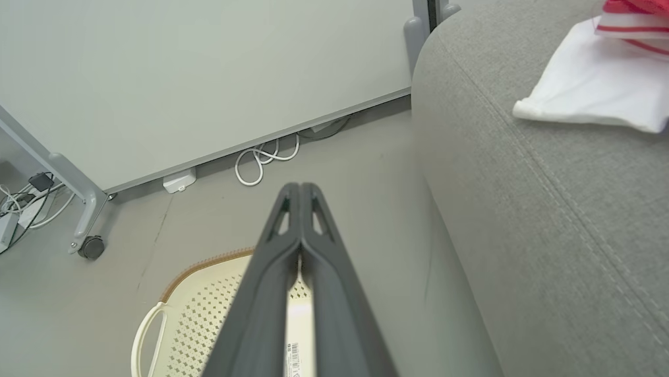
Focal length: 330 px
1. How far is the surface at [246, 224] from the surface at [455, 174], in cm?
About 52.6 centimeters.
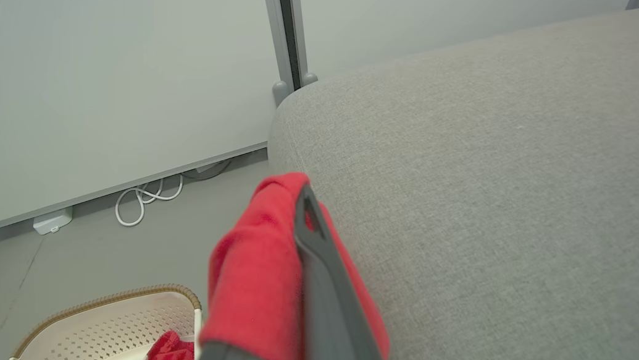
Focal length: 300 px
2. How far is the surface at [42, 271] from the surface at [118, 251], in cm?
About 19.7 centimeters.
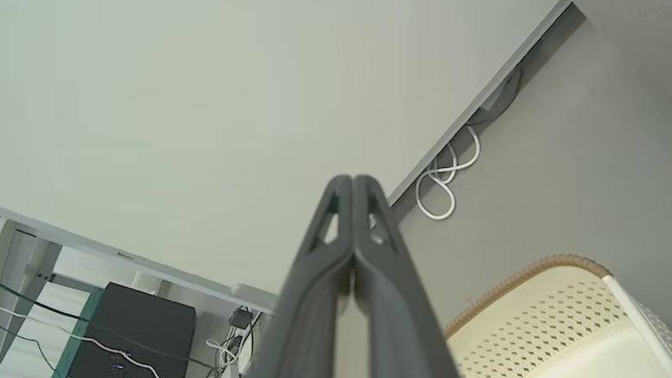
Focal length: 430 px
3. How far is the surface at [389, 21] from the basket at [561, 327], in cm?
About 50.8 centimeters.
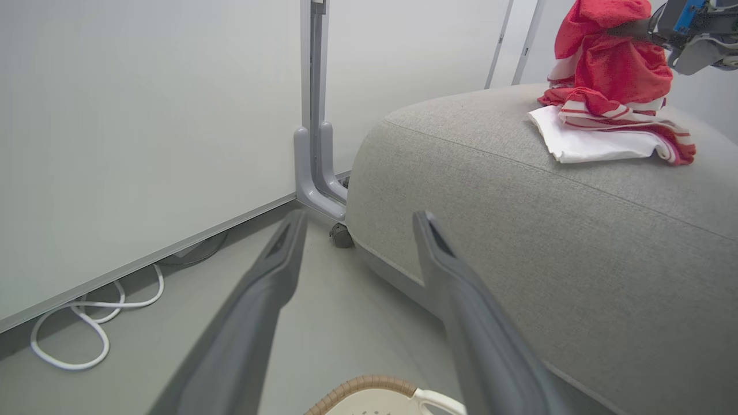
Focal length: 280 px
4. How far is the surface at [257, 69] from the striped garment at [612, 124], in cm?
About 54.4 centimeters.
